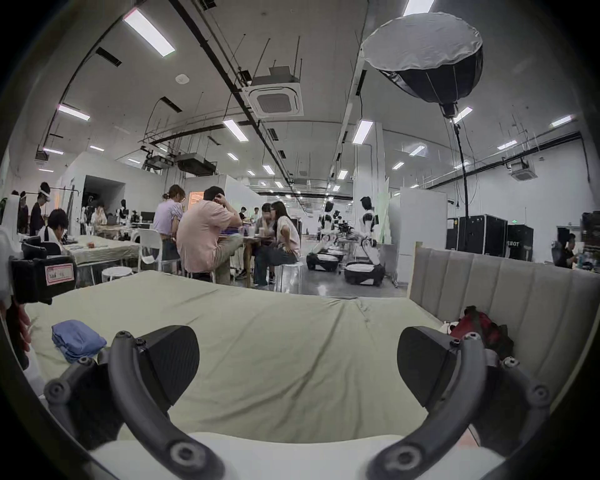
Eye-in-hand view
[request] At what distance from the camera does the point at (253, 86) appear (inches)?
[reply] Estimated at 86.0 in.
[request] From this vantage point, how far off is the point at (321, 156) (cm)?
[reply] Roughly 798.0 cm from the viewpoint.
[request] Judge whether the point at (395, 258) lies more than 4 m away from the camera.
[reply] no
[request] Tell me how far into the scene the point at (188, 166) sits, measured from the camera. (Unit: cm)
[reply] About 565.4 cm from the camera.
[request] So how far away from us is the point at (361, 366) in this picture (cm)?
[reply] 42.8 cm, roughly.
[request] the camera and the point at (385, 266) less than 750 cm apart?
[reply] yes
